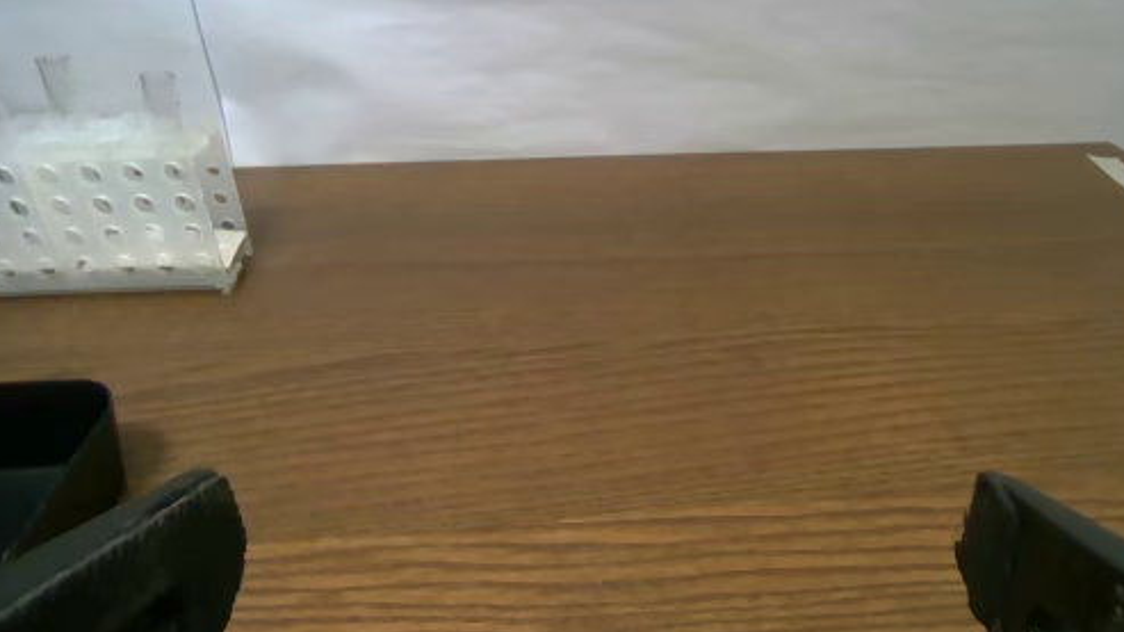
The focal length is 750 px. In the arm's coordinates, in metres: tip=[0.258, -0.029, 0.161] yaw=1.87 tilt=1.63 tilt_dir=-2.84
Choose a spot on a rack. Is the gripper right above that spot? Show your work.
Rack: pixel (67, 213)
Going straight down, the gripper lands: below the picture
Gap right in the picture ≈ -0.319 m
Gap up in the picture ≈ 0.289 m
Picture right, in the arm's axes = (cos(yaw), sin(yaw)) = (cos(1.87), sin(1.87)) = (-0.295, 0.956)
Picture up, in the arm's axes = (-sin(yaw), cos(yaw)) = (-0.956, -0.295)
Move = gap right · picture right + gap up · picture up = -0.319 · (-0.295, 0.956) + 0.289 · (-0.956, -0.295) = (-0.182, -0.390) m
Target = tip + move = (0.258, -0.029) + (-0.182, -0.390) = (0.076, -0.419) m
Length of the move = √((-0.182)² + (-0.390)²) = 0.430 m
Lined up (within 0.02 m)? 0.430 ≥ 0.02, so no
